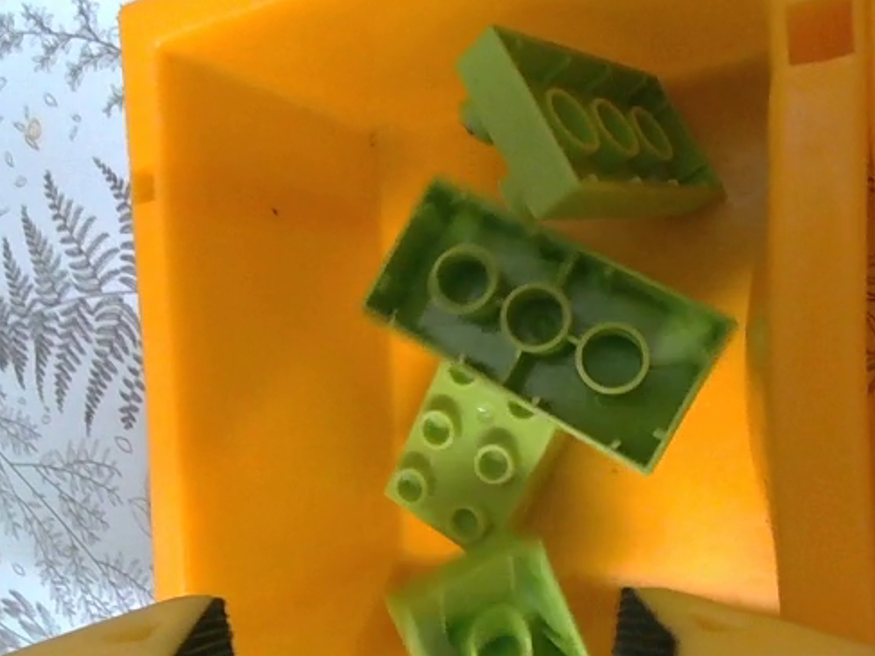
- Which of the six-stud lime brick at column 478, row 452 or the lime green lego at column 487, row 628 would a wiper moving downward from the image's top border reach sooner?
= the six-stud lime brick
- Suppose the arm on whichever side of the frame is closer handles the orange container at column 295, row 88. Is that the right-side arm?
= no
